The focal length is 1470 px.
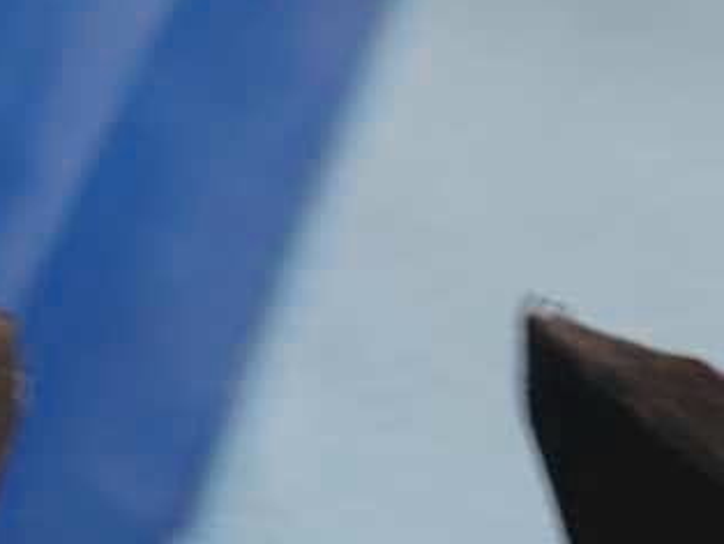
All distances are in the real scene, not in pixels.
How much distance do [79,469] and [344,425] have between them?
4.6 cm

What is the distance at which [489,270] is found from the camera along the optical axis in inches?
10.48

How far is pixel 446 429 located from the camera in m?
0.252

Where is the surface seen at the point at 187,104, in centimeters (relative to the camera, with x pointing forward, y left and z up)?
(28.0, 3.3, 3.2)

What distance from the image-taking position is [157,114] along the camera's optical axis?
0.912 feet

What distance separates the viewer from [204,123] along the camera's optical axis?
27.8 centimetres

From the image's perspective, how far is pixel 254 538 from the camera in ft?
0.790

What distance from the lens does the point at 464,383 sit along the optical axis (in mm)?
256

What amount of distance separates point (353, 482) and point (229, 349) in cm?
3.3

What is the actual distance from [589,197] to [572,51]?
32 mm

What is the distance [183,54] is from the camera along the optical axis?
285mm

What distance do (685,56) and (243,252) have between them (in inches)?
3.74

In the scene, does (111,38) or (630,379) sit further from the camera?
(111,38)

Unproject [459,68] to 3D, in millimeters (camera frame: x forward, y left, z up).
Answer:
(286, -19, 39)

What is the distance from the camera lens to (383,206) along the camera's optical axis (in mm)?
271

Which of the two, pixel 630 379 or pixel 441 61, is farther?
pixel 441 61

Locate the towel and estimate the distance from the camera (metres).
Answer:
(653, 97), 0.284 metres
